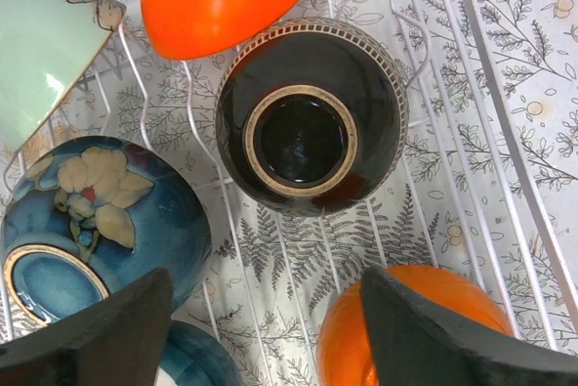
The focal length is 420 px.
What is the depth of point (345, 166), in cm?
19.9
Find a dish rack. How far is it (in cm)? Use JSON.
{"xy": [466, 184], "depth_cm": 27.8}
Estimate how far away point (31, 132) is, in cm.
23.7
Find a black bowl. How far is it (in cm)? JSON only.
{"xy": [310, 113], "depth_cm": 19.2}
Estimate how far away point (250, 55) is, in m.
0.212
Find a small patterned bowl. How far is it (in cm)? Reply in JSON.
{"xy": [103, 221], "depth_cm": 20.5}
